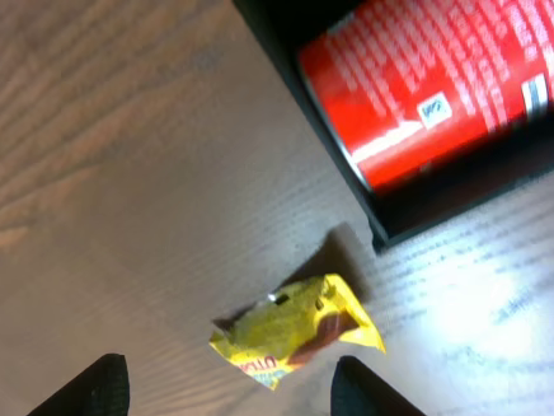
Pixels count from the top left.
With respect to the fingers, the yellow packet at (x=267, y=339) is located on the right.
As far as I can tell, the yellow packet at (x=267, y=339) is 9 in from the camera.
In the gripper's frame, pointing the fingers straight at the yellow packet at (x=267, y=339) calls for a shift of 1 in to the right and 4 in down.
